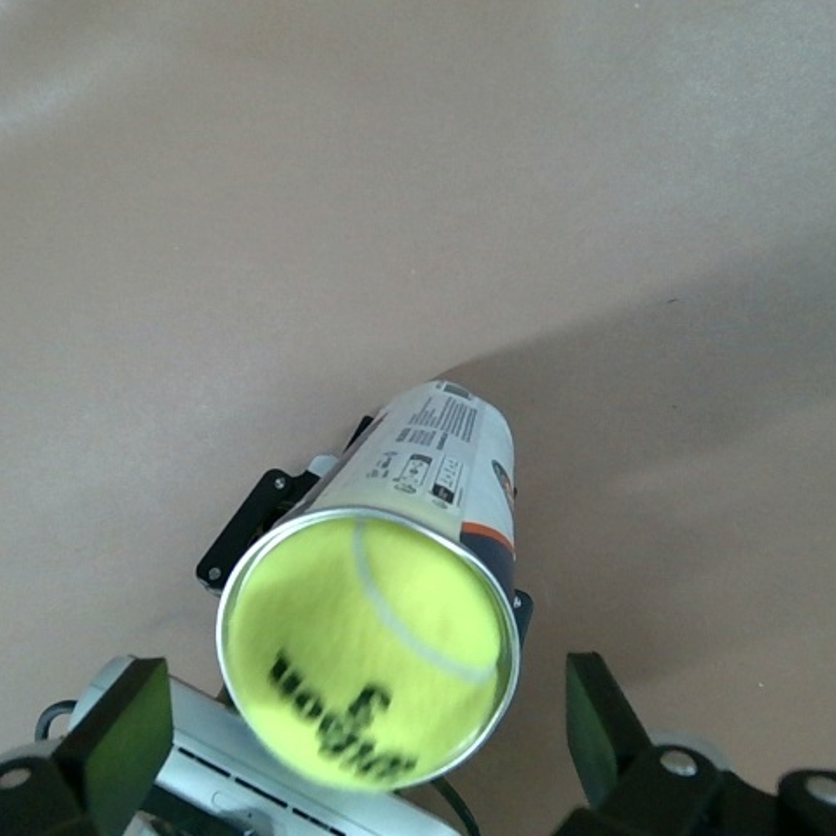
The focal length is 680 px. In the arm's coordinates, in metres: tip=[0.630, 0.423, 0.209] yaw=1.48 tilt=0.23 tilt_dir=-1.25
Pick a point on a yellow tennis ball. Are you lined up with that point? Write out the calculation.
Yellow tennis ball: at (361, 634)
Going straight down, the gripper lands at: (368, 666)
Error right in the picture ≈ 0.001 m
Error up in the picture ≈ 0.013 m
Picture right, in the arm's axes = (cos(yaw), sin(yaw)) = (cos(1.48), sin(1.48)) = (0.091, 0.996)
Picture up, in the arm's axes = (-sin(yaw), cos(yaw)) = (-0.996, 0.091)
Move = error right * picture right + error up * picture up = 0.001 * (0.091, 0.996) + 0.013 * (-0.996, 0.091) = (-0.013, 0.002) m
Target = tip + move = (0.630, 0.423) + (-0.013, 0.002) = (0.617, 0.425) m
Distance to move = sqrt((-0.013)^2 + 0.002^2) = 0.013 m
Lined up (within 0.02 m)? 0.013 < 0.02, so yes
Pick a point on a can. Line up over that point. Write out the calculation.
Can: at (427, 469)
Going straight down, the gripper lands at: (368, 666)
Error right in the picture ≈ 0.008 m
Error up in the picture ≈ 0.040 m
Picture right, in the arm's axes = (cos(yaw), sin(yaw)) = (cos(1.48), sin(1.48)) = (0.091, 0.996)
Picture up, in the arm's axes = (-sin(yaw), cos(yaw)) = (-0.996, 0.091)
Move = error right * picture right + error up * picture up = 0.008 * (0.091, 0.996) + 0.040 * (-0.996, 0.091) = (-0.039, 0.012) m
Target = tip + move = (0.630, 0.423) + (-0.039, 0.012) = (0.591, 0.435) m
Distance to move = sqrt((-0.039)^2 + 0.012^2) = 0.041 m
Lined up before the move (within 0.02 m)? 0.041 >= 0.02, so no
